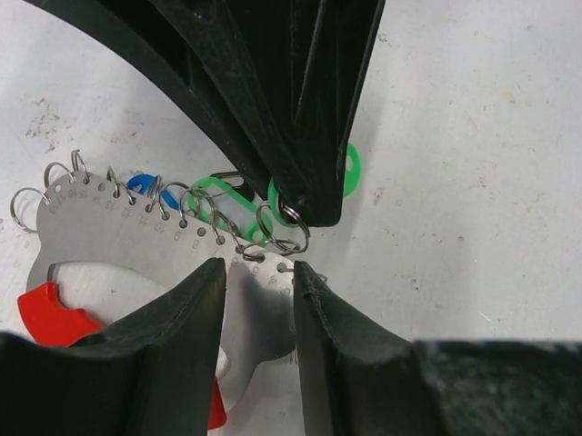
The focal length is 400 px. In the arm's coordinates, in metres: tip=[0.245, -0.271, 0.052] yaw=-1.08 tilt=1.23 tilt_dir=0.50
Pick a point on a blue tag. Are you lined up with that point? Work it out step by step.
Blue tag: pixel (138, 183)
Spot straight below the gripper: (262, 282)
Offset right in the picture: about -0.068 m
Offset up in the picture: about 0.056 m
Picture right, in the arm's axes = (cos(yaw), sin(yaw)) = (cos(-1.08), sin(-1.08)) = (0.471, -0.882)
Picture up, in the arm's axes = (-sin(yaw), cos(yaw)) = (0.882, 0.471)
Move = offset right * picture right + offset up * picture up = -0.068 * (0.471, -0.882) + 0.056 * (0.882, 0.471) = (0.017, 0.086) m
Goal = tip + move = (0.245, -0.271) + (0.017, 0.086) = (0.262, -0.185) m
Distance to move = sqrt(0.017^2 + 0.086^2) = 0.088 m
Lined up (within 0.02 m)? 0.088 >= 0.02, so no
